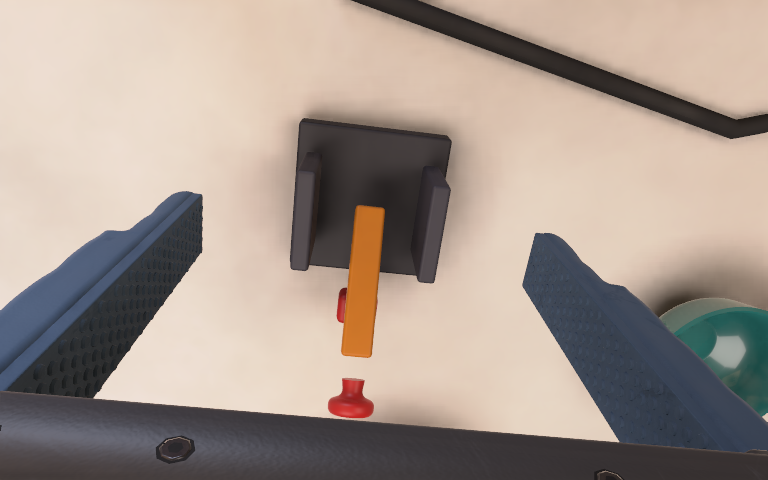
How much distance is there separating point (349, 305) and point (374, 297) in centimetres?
1.4

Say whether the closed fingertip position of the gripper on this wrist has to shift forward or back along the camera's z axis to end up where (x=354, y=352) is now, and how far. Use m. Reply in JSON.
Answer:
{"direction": "forward", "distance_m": 0.063}

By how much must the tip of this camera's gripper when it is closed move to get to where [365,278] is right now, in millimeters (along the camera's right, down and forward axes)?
(-4, 20, 70)

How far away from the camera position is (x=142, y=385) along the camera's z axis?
1.253 ft

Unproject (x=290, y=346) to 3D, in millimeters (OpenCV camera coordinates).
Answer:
(-66, 76, 375)

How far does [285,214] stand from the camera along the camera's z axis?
1.113 ft

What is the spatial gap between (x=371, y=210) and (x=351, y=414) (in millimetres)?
105

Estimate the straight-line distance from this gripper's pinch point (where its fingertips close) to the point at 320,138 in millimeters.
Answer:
119

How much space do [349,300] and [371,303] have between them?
0.038 feet

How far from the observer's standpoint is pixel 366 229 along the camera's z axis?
282 millimetres

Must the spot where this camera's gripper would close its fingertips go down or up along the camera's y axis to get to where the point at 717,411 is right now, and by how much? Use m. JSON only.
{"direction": "down", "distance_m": 0.035}

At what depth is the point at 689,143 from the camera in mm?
333

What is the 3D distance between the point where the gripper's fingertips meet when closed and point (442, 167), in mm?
123

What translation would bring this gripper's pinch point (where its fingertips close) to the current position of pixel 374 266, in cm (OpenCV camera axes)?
(0.1, 1.3, 7.1)

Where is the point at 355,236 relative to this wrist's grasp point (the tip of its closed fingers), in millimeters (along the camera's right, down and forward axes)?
(-9, -3, 73)

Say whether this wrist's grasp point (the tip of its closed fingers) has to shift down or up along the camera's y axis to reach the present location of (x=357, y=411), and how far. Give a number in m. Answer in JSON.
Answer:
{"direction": "down", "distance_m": 0.085}

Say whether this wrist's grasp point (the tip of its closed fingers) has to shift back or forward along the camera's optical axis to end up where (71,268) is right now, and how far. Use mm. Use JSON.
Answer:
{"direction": "back", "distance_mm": 77}

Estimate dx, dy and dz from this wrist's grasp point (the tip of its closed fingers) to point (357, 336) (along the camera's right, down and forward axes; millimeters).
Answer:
(-8, 49, 65)

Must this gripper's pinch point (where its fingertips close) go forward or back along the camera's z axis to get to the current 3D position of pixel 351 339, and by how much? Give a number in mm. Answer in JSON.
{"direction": "forward", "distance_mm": 64}

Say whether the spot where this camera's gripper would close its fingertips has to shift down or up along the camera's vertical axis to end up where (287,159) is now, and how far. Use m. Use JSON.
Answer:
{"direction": "up", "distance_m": 0.050}
